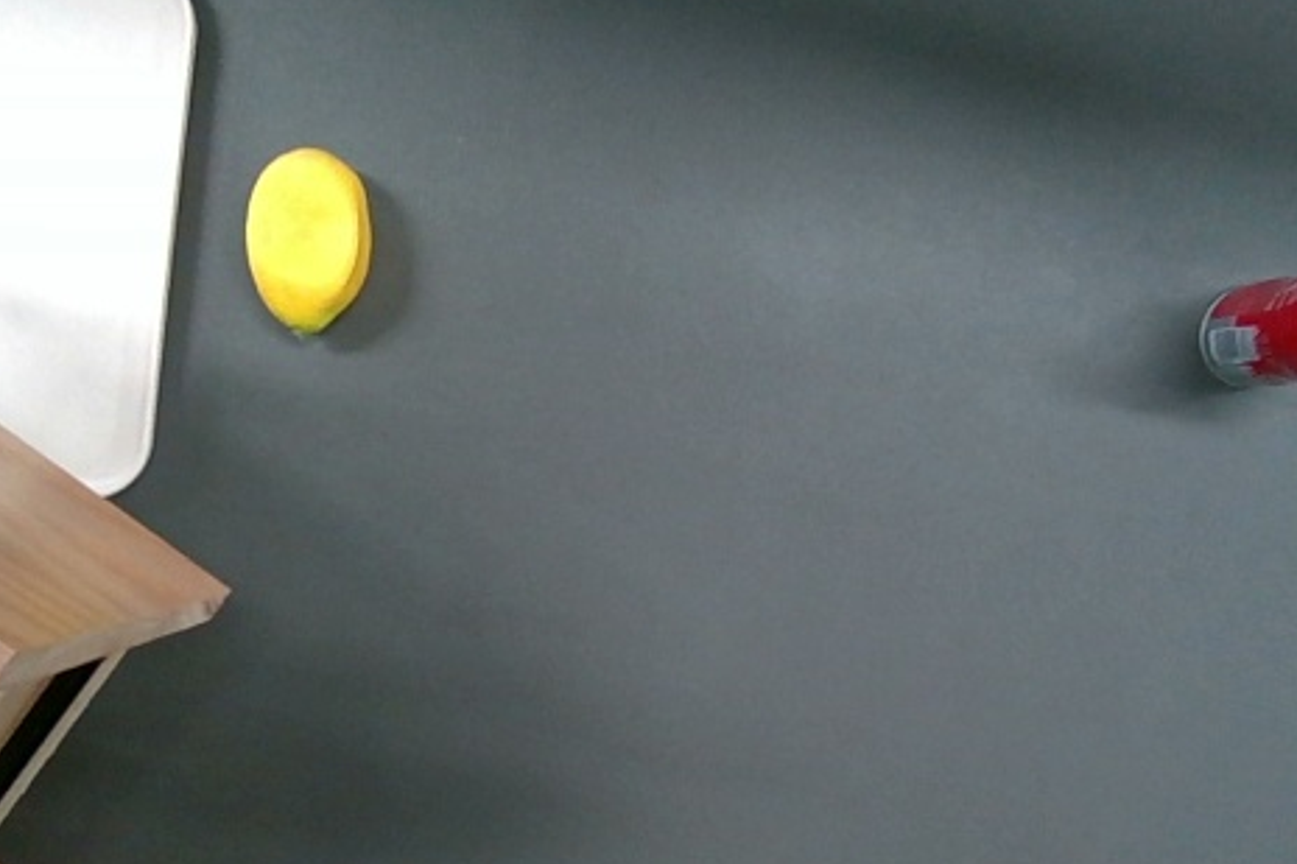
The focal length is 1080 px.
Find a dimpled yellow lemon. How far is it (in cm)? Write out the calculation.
Position in the image: (308, 199)
Edges: (310, 149), (310, 334)
Size in the image = 334 − 149 = 185 px
Real size ≈ 8.5 cm
Distance = focal length × real size / size in the image = 1080 × 8.5 / 185 = 49.6 cm
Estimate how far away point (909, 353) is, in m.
0.562
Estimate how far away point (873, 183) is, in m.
0.547
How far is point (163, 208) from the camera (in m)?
0.535
